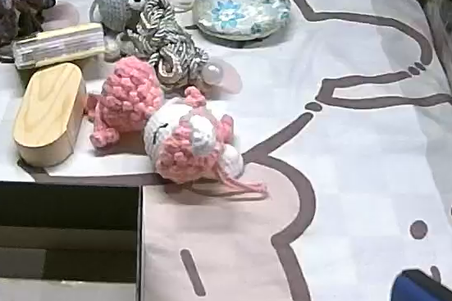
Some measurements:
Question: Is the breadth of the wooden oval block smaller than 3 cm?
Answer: No.

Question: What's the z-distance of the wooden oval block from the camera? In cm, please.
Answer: 44.2

